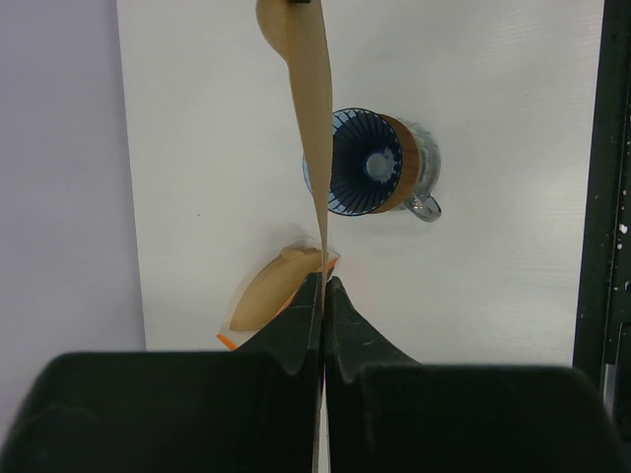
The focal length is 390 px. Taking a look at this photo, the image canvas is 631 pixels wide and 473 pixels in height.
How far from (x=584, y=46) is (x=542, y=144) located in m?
0.099

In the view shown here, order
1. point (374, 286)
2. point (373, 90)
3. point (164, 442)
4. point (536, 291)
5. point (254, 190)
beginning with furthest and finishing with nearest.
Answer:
point (254, 190) → point (374, 286) → point (373, 90) → point (536, 291) → point (164, 442)

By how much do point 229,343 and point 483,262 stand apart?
0.321 meters

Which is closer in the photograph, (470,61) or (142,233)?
(470,61)

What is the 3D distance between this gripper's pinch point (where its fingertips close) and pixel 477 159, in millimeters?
356

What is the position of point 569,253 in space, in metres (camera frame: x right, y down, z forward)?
(0.268, 0.018, 0.411)

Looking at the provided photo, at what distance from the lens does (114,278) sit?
695mm

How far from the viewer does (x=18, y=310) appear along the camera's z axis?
1.845 ft

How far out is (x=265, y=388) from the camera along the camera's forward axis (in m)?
0.038

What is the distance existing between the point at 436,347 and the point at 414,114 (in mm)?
292

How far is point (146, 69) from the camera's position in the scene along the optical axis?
0.648 m

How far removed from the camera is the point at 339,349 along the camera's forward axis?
7.9 centimetres

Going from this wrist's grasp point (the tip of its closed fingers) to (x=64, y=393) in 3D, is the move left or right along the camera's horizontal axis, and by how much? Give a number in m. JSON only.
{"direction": "left", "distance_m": 0.023}

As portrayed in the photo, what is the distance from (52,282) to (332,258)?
446 millimetres

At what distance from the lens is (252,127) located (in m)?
0.570

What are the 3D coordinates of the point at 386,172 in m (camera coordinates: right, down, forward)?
(0.070, -0.068, 0.409)

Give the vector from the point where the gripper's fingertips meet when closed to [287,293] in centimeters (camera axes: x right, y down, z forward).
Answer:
(-4.5, 5.6, 37.0)

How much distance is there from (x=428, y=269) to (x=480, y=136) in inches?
6.62

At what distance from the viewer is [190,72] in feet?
1.990

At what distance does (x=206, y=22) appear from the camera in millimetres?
580

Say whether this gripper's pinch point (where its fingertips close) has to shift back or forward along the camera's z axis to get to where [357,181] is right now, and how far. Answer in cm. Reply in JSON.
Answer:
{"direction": "forward", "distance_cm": 25.5}

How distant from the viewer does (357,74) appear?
487 mm

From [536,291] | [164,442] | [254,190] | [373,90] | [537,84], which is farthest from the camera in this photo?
[254,190]

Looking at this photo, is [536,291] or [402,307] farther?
[402,307]

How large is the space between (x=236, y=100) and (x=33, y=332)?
0.470m

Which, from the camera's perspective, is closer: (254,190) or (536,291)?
(536,291)

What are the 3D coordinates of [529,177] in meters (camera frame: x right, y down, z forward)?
(0.229, -0.065, 0.418)
